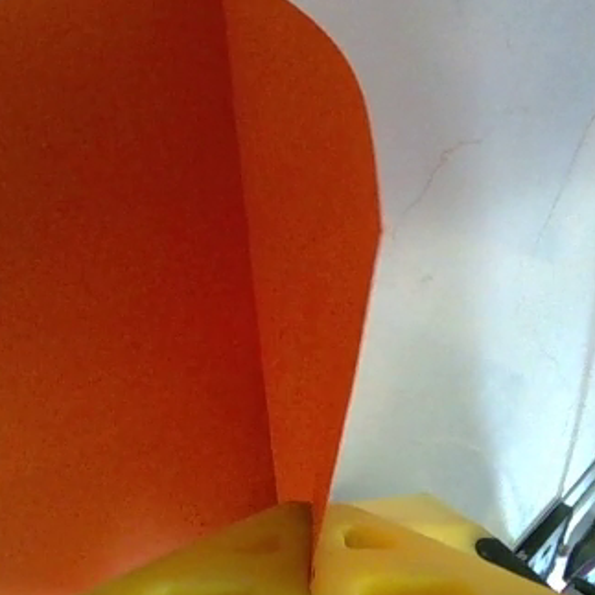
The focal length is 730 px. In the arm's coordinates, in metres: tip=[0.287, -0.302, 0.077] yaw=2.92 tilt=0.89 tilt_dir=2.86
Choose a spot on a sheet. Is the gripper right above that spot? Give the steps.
Sheet: at (43, 273)
Where the gripper would land: (47, 372)
Gap right in the image ≈ 0.003 m
Gap up in the image ≈ 0.019 m
Image right, in the arm's axes = (cos(yaw), sin(yaw)) = (cos(2.92), sin(2.92)) = (-0.976, 0.220)
Image up, in the arm's axes = (-sin(yaw), cos(yaw)) = (-0.220, -0.976)
Move = gap right × image right + gap up × image up = 0.003 × (-0.976, 0.220) + 0.019 × (-0.220, -0.976) = (-0.007, -0.018) m
New position = tip + move = (0.287, -0.302) + (-0.007, -0.018) = (0.280, -0.320) m
Distance to move = √((-0.007)² + (-0.018)²) = 0.019 m
Lined up (within 0.02 m)? 0.019 < 0.02, so yes
